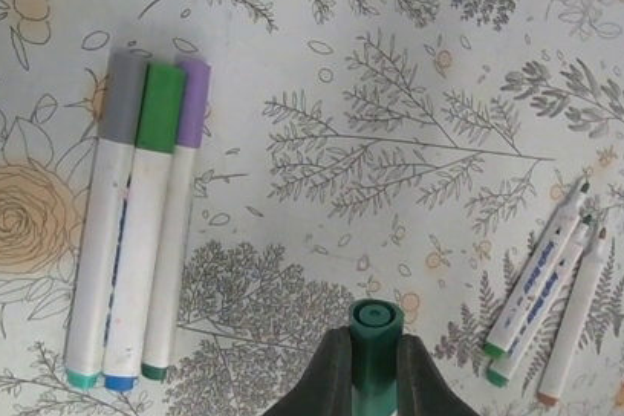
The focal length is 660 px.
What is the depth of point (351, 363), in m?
0.129
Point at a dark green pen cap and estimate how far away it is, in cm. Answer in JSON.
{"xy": [375, 314], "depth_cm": 14.1}
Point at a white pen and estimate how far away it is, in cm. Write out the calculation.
Position in the image: (113, 150)
Edge pixels: (78, 387), (129, 53)
Size in the image = √((129 − 78)² + (387 − 53)²) = 338 px
Real size ≈ 12.2 cm
Distance = focal length × real size / size in the image = 660 × 12.2 / 338 = 23.8 cm
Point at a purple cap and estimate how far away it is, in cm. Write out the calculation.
Position in the image: (195, 66)
Edge pixels: (193, 58), (193, 147)
Size in the image = 147 − 58 = 89 px
Real size ≈ 3.2 cm
Distance = focal length × real size / size in the image = 660 × 3.2 / 89 = 23.7 cm
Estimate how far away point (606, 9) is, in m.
0.354
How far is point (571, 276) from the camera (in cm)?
39.1
